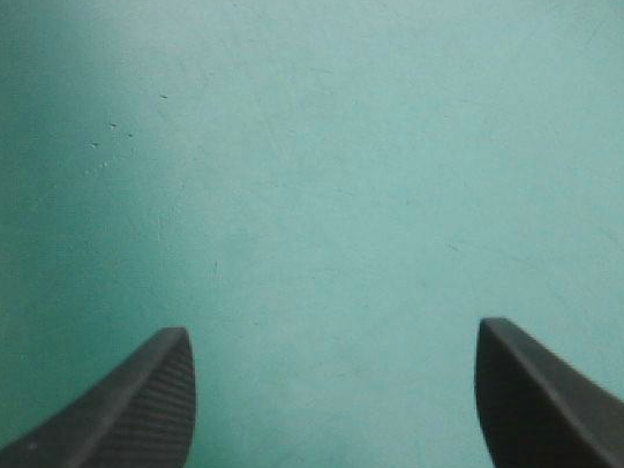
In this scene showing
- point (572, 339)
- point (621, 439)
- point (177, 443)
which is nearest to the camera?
point (621, 439)

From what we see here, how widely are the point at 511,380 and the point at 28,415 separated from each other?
188mm

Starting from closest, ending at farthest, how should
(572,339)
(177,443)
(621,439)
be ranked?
(621,439)
(177,443)
(572,339)

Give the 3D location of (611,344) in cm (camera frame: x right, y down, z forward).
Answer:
(12.3, 4.5, 23.5)

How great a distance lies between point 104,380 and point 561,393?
0.235 ft

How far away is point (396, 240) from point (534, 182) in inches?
2.85

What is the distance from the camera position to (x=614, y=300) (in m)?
0.242

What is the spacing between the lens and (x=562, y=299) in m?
0.241

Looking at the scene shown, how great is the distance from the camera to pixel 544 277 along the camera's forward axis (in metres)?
0.245

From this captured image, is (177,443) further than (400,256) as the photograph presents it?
No

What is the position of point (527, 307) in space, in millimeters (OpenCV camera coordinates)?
(91, 31, 240)

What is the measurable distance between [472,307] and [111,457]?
18.3cm

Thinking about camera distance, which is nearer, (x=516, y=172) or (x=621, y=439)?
(x=621, y=439)

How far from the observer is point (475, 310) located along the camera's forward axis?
23.8cm

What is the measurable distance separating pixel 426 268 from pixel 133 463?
17.3 centimetres

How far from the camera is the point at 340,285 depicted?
238 millimetres

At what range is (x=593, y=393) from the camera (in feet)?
0.280

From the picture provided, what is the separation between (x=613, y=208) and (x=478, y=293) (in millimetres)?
79

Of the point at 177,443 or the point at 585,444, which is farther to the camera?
the point at 177,443

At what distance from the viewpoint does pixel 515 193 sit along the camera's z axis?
10.11 inches

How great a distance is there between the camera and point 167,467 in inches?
4.13

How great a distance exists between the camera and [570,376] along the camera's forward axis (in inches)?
3.57

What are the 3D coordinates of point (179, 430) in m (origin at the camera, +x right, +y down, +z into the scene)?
(-0.025, 0.037, 0.111)
